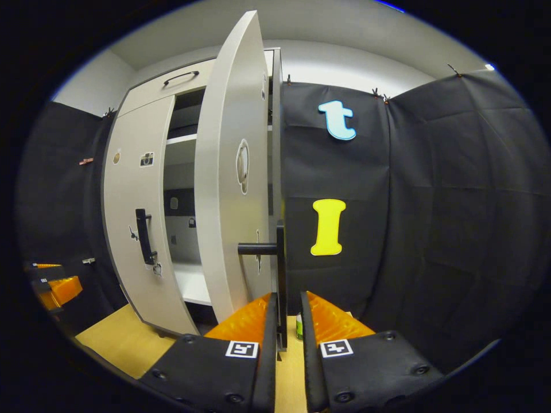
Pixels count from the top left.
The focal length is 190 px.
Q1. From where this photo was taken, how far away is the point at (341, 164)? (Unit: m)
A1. About 0.879 m from the camera.

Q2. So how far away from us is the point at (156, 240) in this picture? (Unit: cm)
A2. It's roughly 35.9 cm from the lens.

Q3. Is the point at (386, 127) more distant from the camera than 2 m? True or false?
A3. false

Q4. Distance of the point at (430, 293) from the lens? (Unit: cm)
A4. The point at (430, 293) sits about 54.7 cm away.

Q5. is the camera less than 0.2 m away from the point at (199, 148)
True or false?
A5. true

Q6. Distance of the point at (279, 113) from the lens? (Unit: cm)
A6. The point at (279, 113) sits about 35.8 cm away.

